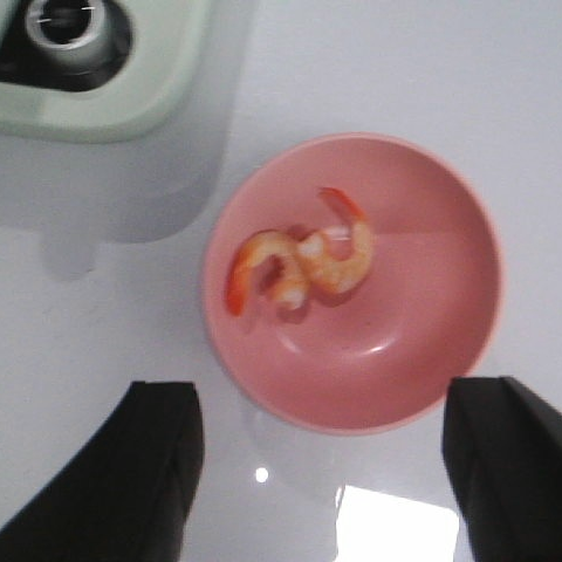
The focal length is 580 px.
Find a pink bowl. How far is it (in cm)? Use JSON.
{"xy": [358, 363], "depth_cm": 30.1}
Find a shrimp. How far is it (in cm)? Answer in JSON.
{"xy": [288, 292], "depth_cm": 29.7}
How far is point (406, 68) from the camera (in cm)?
34.4
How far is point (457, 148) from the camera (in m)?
0.34
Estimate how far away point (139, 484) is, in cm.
8.2
